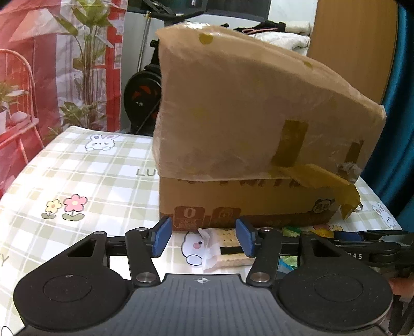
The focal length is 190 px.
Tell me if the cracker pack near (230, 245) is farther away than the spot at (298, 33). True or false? False
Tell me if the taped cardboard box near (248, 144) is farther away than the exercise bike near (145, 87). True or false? False
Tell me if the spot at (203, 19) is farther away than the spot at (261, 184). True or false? True
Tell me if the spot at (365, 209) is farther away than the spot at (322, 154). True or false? True
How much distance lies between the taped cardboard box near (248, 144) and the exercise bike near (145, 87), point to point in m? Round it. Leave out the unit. 1.19
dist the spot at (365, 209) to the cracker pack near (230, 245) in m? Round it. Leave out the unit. 0.41
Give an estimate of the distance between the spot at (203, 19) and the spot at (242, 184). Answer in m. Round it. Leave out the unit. 1.37
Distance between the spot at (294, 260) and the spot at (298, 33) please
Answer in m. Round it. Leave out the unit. 0.93
